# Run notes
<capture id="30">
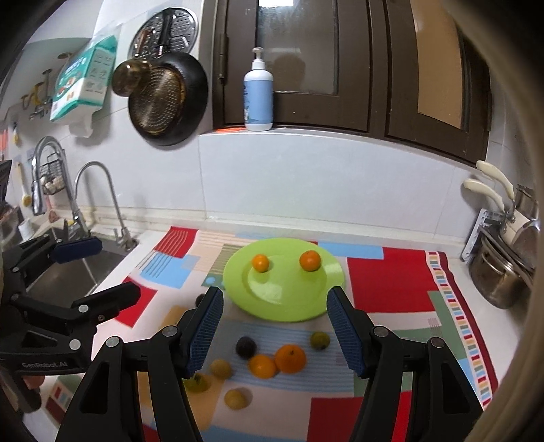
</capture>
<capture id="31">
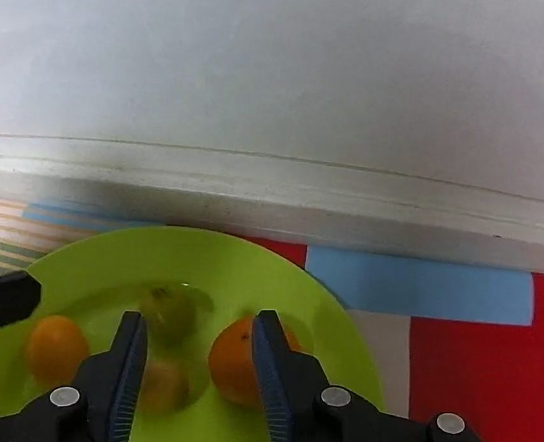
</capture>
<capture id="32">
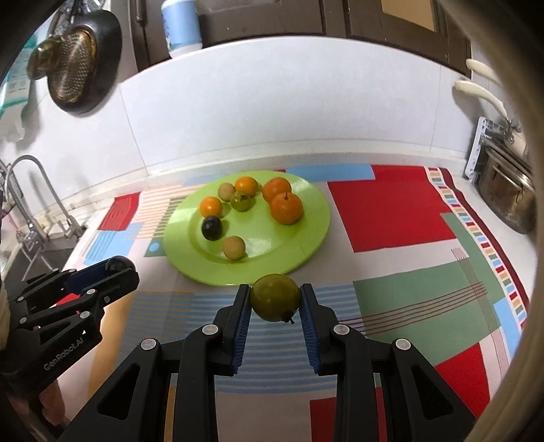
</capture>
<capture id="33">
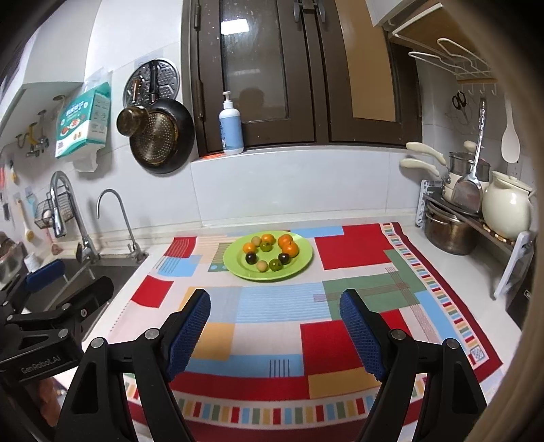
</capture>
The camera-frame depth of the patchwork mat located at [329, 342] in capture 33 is 0.285 m.
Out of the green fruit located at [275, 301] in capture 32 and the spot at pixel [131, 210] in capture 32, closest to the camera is the green fruit located at [275, 301] in capture 32.
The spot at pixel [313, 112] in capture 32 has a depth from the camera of 0.294 m.
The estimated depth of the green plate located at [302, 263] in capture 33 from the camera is 0.460 m.
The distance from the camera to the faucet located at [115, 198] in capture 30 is 0.400 m.
